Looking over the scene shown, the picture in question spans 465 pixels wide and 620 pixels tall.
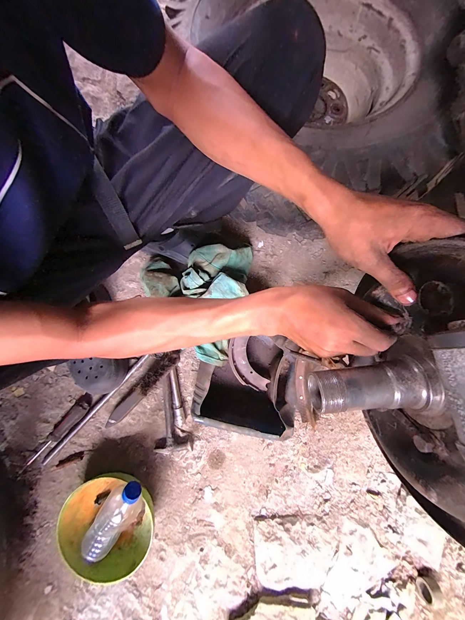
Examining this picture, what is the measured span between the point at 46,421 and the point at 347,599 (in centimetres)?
79.0

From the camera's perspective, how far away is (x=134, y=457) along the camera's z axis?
1.818ft

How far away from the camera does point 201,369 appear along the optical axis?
0.544 m

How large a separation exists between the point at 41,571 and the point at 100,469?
0.234m

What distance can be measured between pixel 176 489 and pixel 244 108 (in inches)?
28.31

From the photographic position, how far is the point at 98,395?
1.926 ft

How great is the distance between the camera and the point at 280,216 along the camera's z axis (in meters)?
0.527

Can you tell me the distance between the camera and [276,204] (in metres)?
0.506

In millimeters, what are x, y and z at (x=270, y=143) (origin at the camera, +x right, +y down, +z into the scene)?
(39, -170, 238)

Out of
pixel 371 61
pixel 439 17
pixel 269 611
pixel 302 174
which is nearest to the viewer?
pixel 302 174

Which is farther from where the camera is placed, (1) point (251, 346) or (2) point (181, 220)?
(1) point (251, 346)

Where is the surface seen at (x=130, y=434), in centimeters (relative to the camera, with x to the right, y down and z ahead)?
(-24.4, 29.8, 55.9)

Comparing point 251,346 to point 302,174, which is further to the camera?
point 251,346

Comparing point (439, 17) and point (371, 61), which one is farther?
point (371, 61)

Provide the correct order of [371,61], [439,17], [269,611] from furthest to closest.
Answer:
[371,61] > [439,17] > [269,611]

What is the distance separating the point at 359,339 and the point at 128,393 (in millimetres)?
529

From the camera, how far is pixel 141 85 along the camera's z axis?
263 millimetres

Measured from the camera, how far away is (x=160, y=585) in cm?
51.8

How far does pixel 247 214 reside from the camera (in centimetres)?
56.2

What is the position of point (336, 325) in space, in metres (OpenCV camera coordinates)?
(0.097, 0.014, 0.217)

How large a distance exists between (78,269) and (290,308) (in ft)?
1.098

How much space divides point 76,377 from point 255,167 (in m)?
0.544

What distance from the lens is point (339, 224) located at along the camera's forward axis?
0.222m
